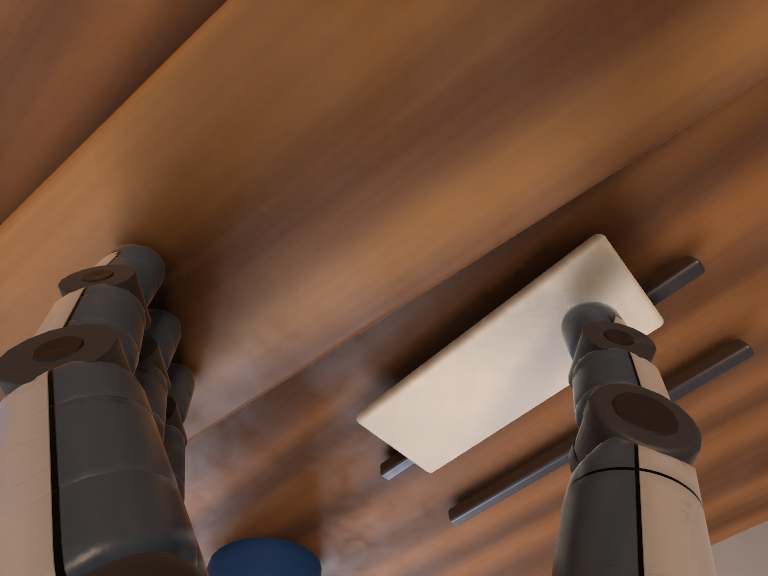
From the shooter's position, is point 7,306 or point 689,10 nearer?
point 689,10

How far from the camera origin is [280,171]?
0.11m

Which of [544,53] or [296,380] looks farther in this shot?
[296,380]

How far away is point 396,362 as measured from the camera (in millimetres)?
182

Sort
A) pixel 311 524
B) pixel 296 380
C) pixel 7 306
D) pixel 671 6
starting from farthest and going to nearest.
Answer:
pixel 311 524 > pixel 296 380 > pixel 7 306 > pixel 671 6

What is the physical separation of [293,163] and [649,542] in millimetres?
114

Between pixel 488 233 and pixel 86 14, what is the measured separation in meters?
0.14

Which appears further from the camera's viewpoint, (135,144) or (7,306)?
(7,306)

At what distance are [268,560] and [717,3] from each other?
315 mm

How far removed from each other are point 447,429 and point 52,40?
20.6 centimetres

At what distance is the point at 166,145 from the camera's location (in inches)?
4.19

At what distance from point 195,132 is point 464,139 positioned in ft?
0.25

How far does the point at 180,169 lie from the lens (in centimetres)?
11.0

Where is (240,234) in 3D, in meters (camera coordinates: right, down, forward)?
(-0.045, -0.017, 0.119)

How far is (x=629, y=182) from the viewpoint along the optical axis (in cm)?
14.7

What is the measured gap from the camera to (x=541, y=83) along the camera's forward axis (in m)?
0.10

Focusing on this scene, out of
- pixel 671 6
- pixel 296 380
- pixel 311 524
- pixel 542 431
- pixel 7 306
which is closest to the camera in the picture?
pixel 671 6

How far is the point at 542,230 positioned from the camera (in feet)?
0.51

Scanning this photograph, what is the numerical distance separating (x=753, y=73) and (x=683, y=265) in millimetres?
75

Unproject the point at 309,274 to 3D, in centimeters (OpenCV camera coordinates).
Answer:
(-2.5, -0.5, 12.7)

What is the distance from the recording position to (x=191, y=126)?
10.5 cm

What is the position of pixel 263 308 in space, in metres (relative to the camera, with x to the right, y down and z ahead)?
(-0.042, 0.007, 0.132)

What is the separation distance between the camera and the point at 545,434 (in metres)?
0.21
